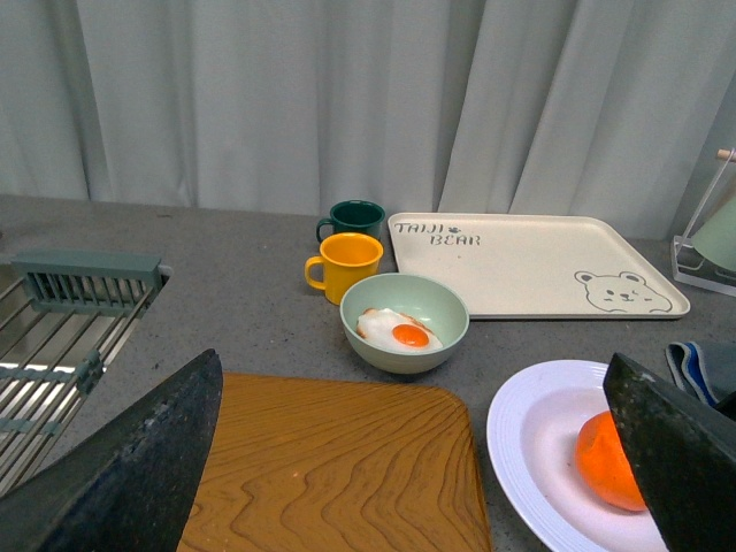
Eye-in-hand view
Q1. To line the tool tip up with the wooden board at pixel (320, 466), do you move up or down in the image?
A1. Down

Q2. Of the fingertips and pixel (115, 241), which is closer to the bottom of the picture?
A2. The fingertips

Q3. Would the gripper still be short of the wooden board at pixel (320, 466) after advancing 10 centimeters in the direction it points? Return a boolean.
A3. True

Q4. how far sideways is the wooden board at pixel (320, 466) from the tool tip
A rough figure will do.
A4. Left by 5 centimeters

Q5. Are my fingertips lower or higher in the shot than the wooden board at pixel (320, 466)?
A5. Higher

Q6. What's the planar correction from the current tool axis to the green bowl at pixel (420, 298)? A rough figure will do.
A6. Right by 5 centimeters / down by 22 centimeters

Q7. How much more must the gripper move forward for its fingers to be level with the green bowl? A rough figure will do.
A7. Around 37 centimeters

